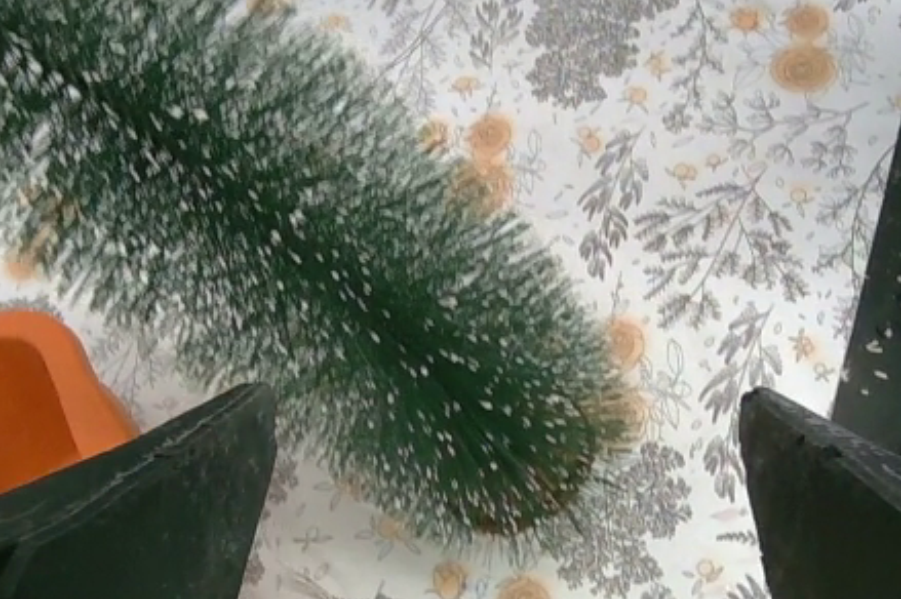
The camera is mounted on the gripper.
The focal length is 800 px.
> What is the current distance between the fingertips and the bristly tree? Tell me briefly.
My estimate: 4.4 inches.
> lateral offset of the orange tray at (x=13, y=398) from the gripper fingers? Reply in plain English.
10.2 inches to the left to line up with the orange tray.
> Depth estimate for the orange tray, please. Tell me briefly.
Depth: 16.3 inches.
